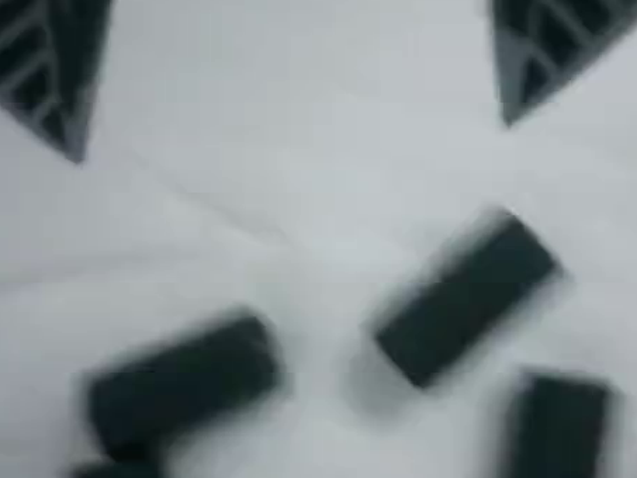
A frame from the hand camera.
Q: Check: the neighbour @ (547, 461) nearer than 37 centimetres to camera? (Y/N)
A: Y
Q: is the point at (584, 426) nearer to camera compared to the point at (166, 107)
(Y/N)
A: Y
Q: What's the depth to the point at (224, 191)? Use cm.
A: I'd say 26.2 centimetres.
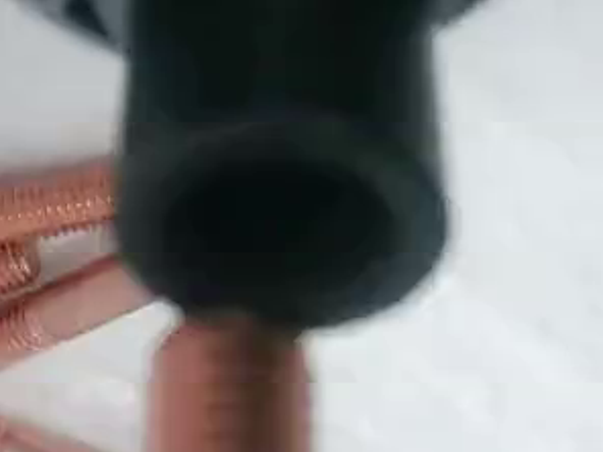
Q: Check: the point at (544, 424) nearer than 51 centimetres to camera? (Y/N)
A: Y
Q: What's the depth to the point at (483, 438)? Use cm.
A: I'd say 24.8 centimetres.
